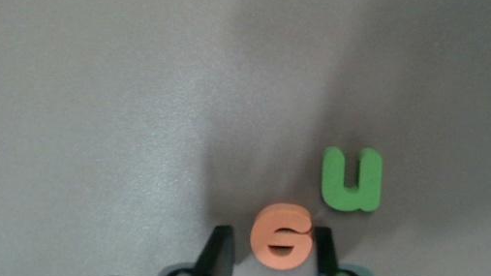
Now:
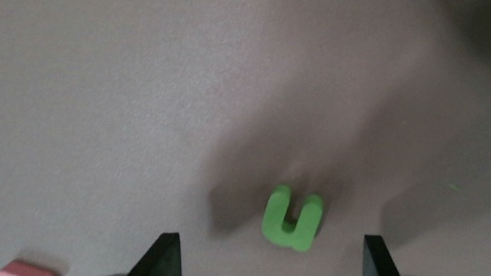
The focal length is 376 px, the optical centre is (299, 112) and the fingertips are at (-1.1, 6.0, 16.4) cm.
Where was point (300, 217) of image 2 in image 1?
[360, 175]
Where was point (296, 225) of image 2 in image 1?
[359, 183]
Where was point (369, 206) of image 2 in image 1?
[426, 142]
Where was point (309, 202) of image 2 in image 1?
[365, 157]
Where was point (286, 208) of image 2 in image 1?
[343, 170]
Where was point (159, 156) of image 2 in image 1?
[196, 153]
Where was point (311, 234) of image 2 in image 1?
[377, 189]
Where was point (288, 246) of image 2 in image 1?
[355, 208]
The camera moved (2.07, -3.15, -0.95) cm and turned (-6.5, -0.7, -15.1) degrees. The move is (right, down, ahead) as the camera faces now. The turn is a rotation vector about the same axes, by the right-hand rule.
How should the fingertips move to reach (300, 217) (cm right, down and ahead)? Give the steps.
In image 1: (360, 175)
Lens distortion: small
With the camera's turn undone = (360, 175) rotated by (6.5, 0.7, 15.1) degrees = (351, 146)
Shift in y = 146 - 217 = -71 px
Pixels from centre = 146 - 112 = 34 px
Depth = (focal length * move down - pixels from centre * move ahead) / shift = (376 * (-3.15) - 34 * (-0.95)) / (-71) = (-1184.4 - (-32.3)) / (-71) = -1152.1 / (-71) = 16.2 cm
Right of the camera = (x - centre x) * depth / focal length = (300 - 299) * 16.2 / 376 = 0.0 cm
Down from the camera = (y - centre y) * depth / focal length = (217 - 112) * 16.2 / 376 = 4.5 cm
Offset = (right, down, depth) - fingertips = (0.0, 4.5, 16.2) - (-1.1, 6.0, 16.4) = (1.1, -1.5, -0.2) cm
Would closing now pinch that exact spot? maybe
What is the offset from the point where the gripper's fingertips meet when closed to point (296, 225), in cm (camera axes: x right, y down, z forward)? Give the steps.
In image 1: (359, 183)
Lens distortion: small
With the camera's turn undone = (359, 183) rotated by (6.5, 0.7, 15.1) degrees = (348, 154)
Shift in y = 154 - 225 = -71 px
Pixels from centre = 154 - 112 = 42 px
Depth = (focal length * move down - pixels from centre * move ahead) / shift = (376 * (-3.15) - 42 * (-0.95)) / (-71) = (-1184.4 - (-39.9)) / (-71) = -1144.5 / (-71) = 16.1 cm
Right of the camera = (x - centre x) * depth / focal length = (296 - 299) * 16.1 / 376 = -0.1 cm
Down from the camera = (y - centre y) * depth / focal length = (225 - 112) * 16.1 / 376 = 4.8 cm
Offset = (right, down, depth) - fingertips = (-0.1, 4.8, 16.1) - (-1.1, 6.0, 16.4) = (1.0, -1.2, -0.3) cm
Would closing now pinch that exact spot? maybe
